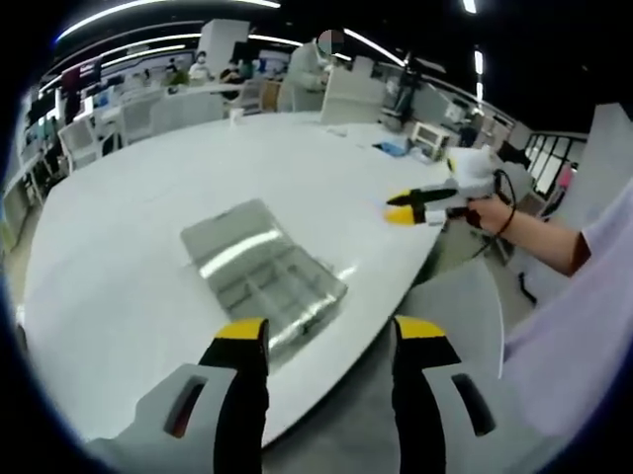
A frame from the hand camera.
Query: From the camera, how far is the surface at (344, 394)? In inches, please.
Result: 9.4 inches
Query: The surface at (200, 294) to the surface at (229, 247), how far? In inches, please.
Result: 3.8 inches
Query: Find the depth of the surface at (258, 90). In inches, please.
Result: 97.7 inches
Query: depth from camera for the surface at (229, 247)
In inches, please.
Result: 12.3 inches
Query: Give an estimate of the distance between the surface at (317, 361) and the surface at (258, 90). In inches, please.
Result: 129.5 inches
